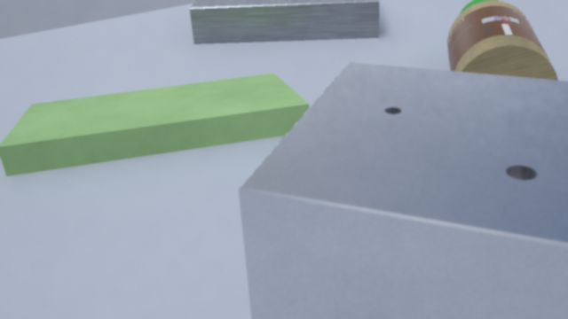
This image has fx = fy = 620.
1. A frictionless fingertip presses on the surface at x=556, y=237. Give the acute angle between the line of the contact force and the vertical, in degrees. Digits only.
2
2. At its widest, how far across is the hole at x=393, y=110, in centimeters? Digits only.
0.4
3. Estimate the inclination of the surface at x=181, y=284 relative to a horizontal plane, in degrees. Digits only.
0
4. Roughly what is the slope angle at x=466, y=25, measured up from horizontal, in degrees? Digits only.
43
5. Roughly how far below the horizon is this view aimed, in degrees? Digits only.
29
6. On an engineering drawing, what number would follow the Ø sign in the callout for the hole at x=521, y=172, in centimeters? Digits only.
0.6
